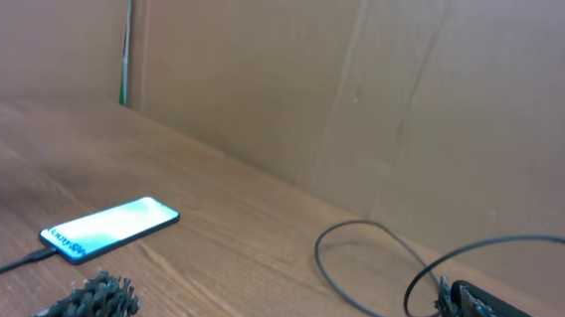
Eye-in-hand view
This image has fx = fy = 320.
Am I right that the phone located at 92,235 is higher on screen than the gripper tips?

yes

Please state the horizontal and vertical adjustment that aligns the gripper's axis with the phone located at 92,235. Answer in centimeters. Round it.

left: 25 cm; down: 16 cm

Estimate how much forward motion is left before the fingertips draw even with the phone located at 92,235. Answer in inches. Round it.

10 in

